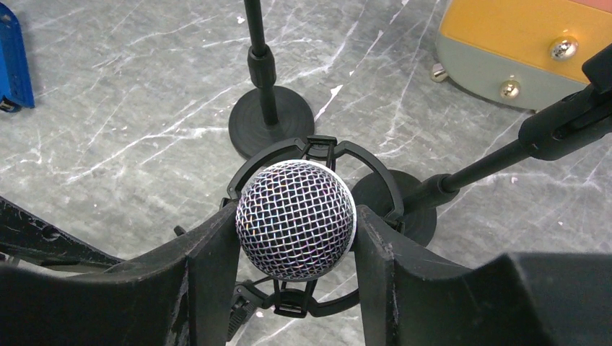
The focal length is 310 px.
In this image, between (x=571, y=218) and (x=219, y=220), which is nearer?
(x=219, y=220)

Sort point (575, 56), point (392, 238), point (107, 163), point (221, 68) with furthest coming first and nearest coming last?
point (221, 68) → point (107, 163) → point (575, 56) → point (392, 238)

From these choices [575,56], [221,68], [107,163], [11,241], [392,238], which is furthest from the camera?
[221,68]

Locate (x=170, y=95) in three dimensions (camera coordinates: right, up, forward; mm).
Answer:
(-188, 102, 416)

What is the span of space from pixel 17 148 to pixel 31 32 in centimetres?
17.4

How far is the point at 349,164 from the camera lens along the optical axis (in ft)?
1.318

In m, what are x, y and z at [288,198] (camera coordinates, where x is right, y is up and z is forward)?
(-0.009, -0.010, 0.116)

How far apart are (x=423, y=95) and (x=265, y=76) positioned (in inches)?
9.85

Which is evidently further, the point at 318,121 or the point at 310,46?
the point at 310,46

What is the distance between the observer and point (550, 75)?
345mm

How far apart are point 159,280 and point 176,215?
0.340m

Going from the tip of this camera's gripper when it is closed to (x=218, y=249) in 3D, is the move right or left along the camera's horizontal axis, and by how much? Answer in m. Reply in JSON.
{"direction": "left", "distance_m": 0.024}

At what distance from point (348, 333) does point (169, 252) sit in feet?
1.027

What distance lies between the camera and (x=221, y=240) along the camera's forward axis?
0.342ft

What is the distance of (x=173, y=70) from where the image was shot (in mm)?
427

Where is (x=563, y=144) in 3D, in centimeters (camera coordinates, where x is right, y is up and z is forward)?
(11.0, 1.2, 13.6)

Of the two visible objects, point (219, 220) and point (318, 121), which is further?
point (318, 121)

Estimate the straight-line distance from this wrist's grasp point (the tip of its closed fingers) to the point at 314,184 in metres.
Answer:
0.033

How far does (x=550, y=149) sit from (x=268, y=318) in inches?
12.19

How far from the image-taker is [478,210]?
0.393 meters

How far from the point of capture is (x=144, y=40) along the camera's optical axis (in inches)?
17.24

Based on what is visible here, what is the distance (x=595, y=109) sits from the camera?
11.8 centimetres

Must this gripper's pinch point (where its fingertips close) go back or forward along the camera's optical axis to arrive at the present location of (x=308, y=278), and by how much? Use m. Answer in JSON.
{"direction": "back", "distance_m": 0.029}

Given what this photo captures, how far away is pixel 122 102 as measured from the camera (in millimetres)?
409

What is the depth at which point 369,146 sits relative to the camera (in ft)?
1.349

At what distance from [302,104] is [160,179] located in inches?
7.86

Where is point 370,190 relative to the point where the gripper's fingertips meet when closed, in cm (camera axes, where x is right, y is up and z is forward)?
(7.7, -0.4, 22.9)
